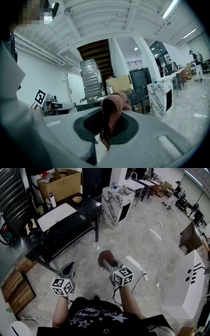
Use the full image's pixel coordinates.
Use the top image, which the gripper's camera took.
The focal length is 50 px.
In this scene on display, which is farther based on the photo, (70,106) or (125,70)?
(125,70)

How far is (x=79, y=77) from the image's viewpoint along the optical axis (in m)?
3.762

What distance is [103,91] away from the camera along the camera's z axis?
1.065m

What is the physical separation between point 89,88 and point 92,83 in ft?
0.557

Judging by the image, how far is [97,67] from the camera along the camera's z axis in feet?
5.268

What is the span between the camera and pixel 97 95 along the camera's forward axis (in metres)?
1.359

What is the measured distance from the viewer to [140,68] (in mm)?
1429

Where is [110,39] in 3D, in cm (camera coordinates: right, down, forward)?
(17.6, -178.1, 168.2)

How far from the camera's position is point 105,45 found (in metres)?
1.822

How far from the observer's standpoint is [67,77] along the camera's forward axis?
2.465 m

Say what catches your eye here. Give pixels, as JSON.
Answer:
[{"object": "reddish-brown cloth", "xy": [113, 103]}]

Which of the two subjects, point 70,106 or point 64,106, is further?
point 70,106

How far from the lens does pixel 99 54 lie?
2.127 meters

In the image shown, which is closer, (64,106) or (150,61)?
(64,106)

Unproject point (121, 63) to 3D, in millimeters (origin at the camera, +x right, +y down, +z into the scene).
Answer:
(486, -637, 1545)

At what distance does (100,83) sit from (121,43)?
2395 millimetres

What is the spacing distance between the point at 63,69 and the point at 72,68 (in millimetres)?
647

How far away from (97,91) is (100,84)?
0.226 meters
